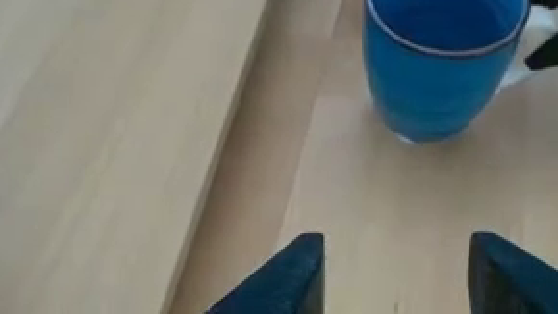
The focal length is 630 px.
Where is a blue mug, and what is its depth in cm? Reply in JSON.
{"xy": [449, 6], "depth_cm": 36.7}
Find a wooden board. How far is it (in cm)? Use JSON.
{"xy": [43, 149], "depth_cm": 34.5}
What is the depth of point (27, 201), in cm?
32.8
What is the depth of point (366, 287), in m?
0.350
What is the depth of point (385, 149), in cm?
39.9
